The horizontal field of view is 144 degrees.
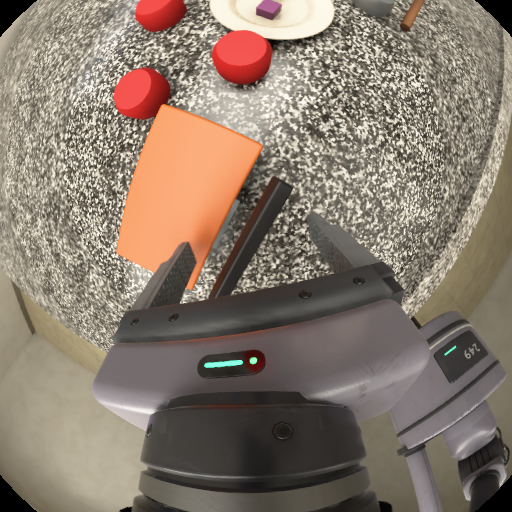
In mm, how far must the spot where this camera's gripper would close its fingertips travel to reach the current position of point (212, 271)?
147

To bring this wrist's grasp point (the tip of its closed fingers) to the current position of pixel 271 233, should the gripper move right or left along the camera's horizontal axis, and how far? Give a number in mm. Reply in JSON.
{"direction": "right", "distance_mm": 28}

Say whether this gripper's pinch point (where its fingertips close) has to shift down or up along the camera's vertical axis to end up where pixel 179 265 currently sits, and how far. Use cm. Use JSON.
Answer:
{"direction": "down", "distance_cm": 2.3}

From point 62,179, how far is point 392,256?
0.610 meters

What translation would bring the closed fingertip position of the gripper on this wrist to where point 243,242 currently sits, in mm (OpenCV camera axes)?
(-4, 4, -17)

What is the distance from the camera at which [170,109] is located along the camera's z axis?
0.143 m

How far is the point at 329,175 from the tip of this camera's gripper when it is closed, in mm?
153

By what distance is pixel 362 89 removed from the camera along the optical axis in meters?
0.186

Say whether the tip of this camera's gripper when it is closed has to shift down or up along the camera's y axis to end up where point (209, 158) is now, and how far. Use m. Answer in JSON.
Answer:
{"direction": "up", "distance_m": 0.073}

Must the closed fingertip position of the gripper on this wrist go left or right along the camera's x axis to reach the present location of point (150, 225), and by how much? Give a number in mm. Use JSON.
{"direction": "left", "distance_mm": 106}

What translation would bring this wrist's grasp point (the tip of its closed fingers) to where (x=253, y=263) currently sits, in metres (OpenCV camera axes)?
(0.002, 0.027, 0.122)

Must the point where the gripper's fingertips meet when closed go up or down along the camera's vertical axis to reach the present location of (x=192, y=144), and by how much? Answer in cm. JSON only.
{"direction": "up", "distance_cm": 8.6}

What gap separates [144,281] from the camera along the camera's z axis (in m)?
0.321

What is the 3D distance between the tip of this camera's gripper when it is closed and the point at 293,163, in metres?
0.130

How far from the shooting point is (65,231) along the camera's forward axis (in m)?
0.272

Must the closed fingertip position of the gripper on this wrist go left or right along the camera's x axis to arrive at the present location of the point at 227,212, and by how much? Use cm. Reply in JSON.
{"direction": "left", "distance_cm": 2.1}

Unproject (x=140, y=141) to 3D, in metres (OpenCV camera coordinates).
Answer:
(-0.160, -0.158, 0.218)

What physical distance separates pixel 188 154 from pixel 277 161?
0.394ft

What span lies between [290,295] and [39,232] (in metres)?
0.543

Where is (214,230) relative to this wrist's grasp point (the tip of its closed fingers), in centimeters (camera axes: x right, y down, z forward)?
(-3.5, -1.0, 1.5)
